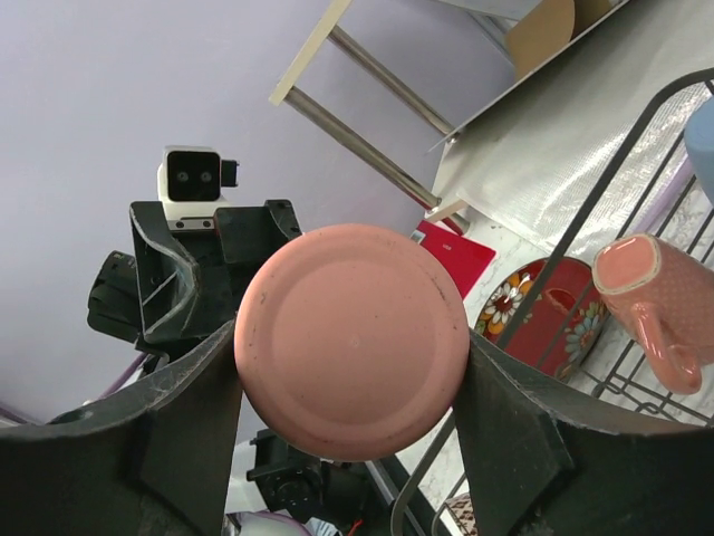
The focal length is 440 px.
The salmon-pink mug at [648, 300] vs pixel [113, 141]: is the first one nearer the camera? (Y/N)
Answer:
Y
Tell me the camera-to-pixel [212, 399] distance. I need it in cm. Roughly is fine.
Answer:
10 cm
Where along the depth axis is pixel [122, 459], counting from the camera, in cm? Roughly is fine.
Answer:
6 cm
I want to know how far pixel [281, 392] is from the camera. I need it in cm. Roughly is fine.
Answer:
11 cm
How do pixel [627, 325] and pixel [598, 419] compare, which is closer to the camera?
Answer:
pixel [598, 419]
